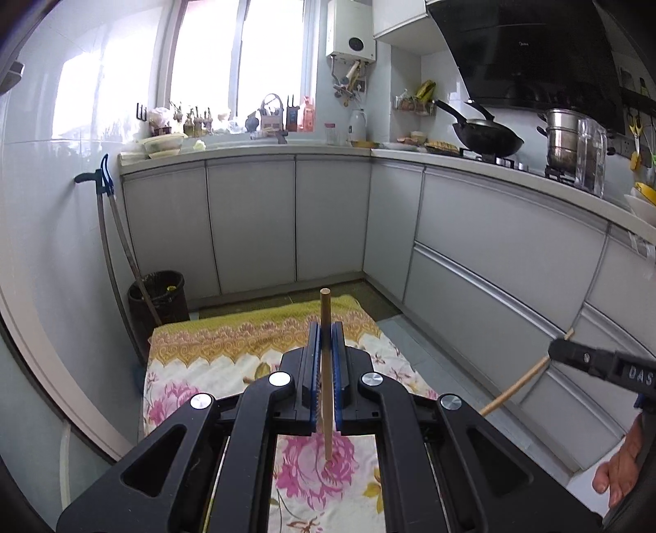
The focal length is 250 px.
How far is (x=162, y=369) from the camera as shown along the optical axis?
461 mm

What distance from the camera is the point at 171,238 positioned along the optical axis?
0.97 metres

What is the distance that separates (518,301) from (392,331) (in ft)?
2.05

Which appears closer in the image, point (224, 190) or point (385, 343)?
point (385, 343)

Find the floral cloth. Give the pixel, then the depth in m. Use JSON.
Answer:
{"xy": [230, 349], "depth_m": 0.556}

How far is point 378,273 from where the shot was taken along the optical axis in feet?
4.43

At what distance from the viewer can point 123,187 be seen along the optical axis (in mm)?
777

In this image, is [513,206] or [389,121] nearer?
[513,206]

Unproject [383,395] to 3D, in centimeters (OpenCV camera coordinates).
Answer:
(1.7, 3.9, 6.9)

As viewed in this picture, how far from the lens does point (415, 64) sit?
1260mm

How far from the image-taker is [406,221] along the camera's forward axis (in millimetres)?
1068

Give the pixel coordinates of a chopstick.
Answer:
(325, 369)

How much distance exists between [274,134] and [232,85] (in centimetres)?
55.6

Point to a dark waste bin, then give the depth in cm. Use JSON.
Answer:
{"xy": [158, 299], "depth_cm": 75.8}

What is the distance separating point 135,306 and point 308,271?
882 mm

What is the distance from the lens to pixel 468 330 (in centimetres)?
81.5

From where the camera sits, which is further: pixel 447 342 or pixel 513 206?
pixel 447 342

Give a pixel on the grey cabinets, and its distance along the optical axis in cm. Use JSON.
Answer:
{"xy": [250, 221], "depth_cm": 110.3}

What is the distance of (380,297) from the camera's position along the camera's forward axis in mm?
1397

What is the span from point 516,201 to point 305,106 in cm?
147.1

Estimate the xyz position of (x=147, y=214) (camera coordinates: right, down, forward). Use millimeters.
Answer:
(-785, -234, 879)
